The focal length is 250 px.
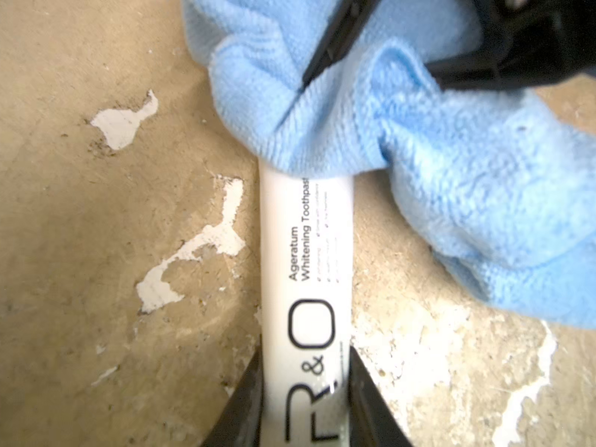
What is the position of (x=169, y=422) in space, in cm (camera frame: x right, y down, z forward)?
(-4.7, 6.9, 9.6)

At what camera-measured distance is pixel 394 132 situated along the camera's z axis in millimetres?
75

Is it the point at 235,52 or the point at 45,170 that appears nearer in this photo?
the point at 235,52

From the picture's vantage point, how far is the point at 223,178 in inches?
4.54

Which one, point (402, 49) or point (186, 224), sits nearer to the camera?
point (402, 49)

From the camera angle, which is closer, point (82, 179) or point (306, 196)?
point (306, 196)

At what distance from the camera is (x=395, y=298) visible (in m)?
0.108

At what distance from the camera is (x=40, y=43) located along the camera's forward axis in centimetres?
12.5

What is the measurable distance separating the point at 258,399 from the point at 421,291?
0.078 metres

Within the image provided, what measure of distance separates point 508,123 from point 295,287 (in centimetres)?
7.9

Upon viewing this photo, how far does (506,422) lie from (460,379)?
24 mm

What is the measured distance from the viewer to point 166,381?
0.098m

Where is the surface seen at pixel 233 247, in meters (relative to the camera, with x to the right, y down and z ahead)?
(-0.028, 0.009, 0.109)

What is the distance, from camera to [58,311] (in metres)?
0.102

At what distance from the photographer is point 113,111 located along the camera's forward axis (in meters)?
0.119

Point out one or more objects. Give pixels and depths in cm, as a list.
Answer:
- light blue cloth (456,174): 7.3 cm

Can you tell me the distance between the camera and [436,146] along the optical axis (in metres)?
0.075

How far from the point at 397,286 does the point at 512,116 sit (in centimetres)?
7.0
